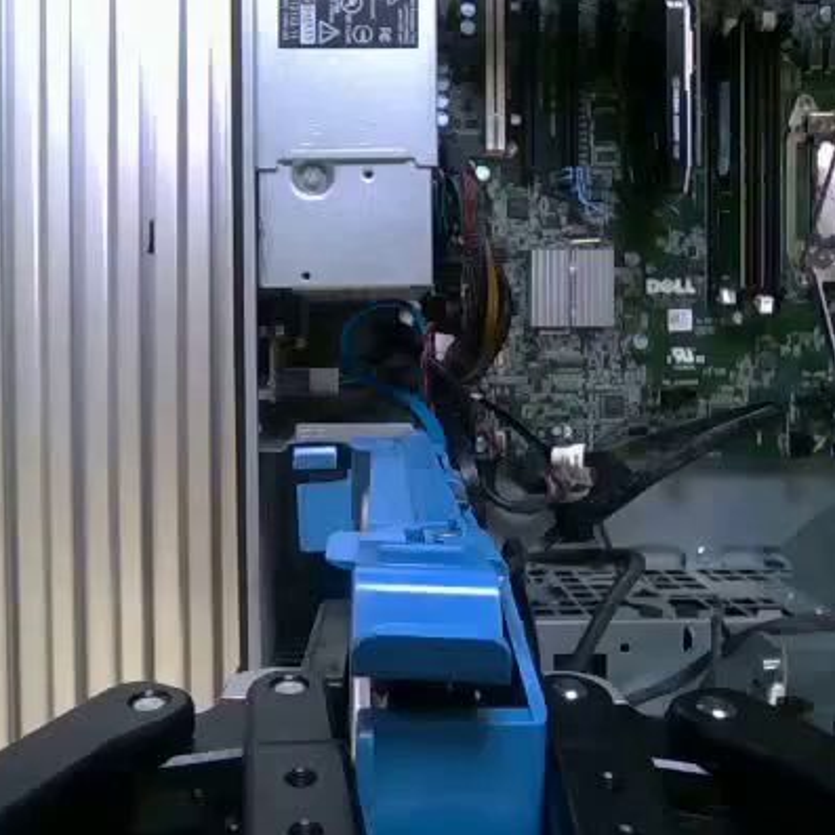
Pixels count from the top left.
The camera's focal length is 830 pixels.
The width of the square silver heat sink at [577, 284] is 4.3 cm.
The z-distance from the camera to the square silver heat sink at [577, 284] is 43.4 cm.
